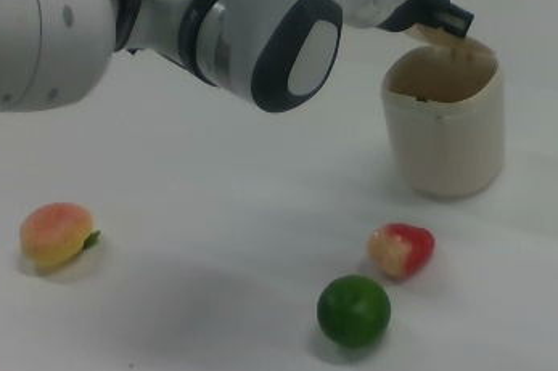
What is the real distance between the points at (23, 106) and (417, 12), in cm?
41.5
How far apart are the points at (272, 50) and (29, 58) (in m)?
0.230
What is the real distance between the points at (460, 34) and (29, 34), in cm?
46.9
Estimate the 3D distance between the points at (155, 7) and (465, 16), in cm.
30.9
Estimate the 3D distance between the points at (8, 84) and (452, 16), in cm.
47.5
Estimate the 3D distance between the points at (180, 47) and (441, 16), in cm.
26.5
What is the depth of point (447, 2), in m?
1.014
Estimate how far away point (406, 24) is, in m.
0.956
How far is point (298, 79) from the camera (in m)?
0.834
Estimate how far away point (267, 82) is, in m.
0.821
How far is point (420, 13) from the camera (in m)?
0.954
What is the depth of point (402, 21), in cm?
94.7
